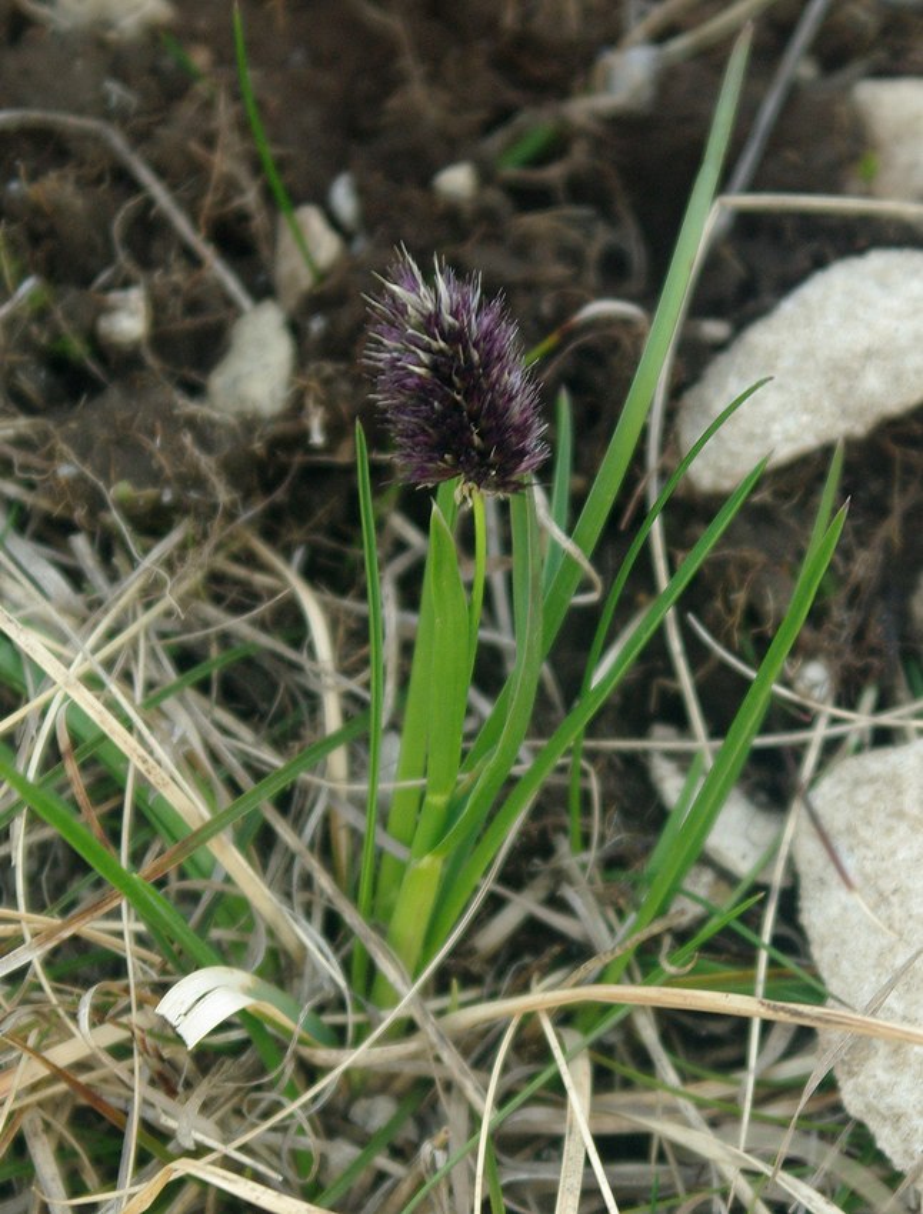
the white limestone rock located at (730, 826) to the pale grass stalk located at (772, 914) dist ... 0.5 inches
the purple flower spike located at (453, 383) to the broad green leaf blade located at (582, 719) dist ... 1.4 inches
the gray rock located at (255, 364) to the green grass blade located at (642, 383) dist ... 2.2 inches
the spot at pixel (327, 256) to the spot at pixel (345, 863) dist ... 2.7 inches
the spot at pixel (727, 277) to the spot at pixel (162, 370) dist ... 2.6 inches
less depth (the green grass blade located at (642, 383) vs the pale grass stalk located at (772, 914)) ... the green grass blade
